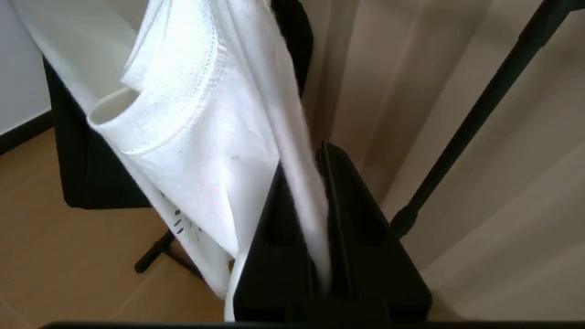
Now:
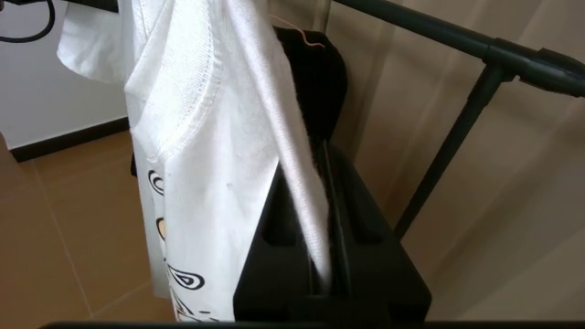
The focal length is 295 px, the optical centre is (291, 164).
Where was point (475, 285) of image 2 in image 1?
[459, 217]
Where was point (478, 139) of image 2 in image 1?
[466, 79]
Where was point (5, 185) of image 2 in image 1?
out of view
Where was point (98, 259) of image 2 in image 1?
[49, 298]
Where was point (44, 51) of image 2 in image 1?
out of view
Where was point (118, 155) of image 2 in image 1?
[30, 171]
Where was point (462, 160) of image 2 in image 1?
[449, 104]
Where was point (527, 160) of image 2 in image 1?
[517, 93]
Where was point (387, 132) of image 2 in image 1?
[363, 87]
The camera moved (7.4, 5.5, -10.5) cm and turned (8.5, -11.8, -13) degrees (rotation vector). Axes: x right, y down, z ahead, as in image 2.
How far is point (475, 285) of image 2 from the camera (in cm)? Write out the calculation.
Match in image 1: (459, 217)
Lens distortion: small
With the camera's turn undone = (459, 217) rotated by (-8.5, 11.8, 13) degrees = (537, 329)
Parallax in x = 537 - 475 = 62 px
Pixels from centre = 537 - 291 = 246 px
Depth = (focal length * move right - pixels from centre * move ahead) / parallax = (295 * 7.4 - 246 * (-10.5)) / 62 = (2183 - (-2583)) / 62 = 4766 / 62 = 76.9 cm
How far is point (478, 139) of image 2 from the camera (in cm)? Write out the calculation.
Match in image 1: (466, 79)
Lens distortion: small
With the camera's turn undone = (466, 79) rotated by (-8.5, 11.8, 13) degrees = (568, 169)
Parallax in x = 568 - 478 = 90 px
Pixels from centre = 568 - 291 = 277 px
Depth = (focal length * move right - pixels from centre * move ahead) / parallax = (295 * 7.4 - 277 * (-10.5)) / 90 = (2183 - (-2908.5)) / 90 = 5091.5 / 90 = 56.6 cm
